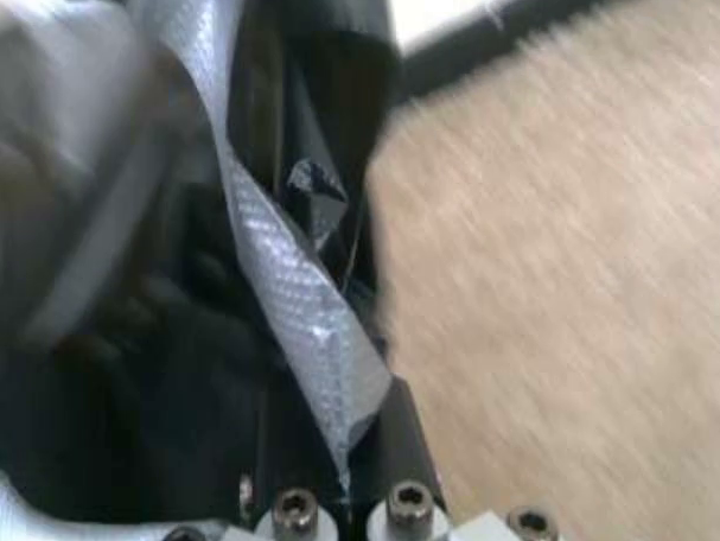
> What depth would a depth sensor at the camera report for the spot at pixel column 632, row 305?
44.1 cm
> What depth would a depth sensor at the camera report for the spot at pixel column 603, row 534?
38.4 cm
> What depth would a depth sensor at the camera report for the spot at pixel column 693, row 234?
45.0 cm
> What depth would a depth sensor at the camera report for the spot at pixel column 529, row 453?
41.7 cm
> What depth would a depth sensor at the camera report for the spot at pixel column 550, row 166?
50.6 cm
> What depth would a depth sensor at the camera report for the spot at pixel column 593, row 376?
42.7 cm
> The spot at pixel column 593, row 376 and the spot at pixel column 454, row 432: distance?
10.0 cm
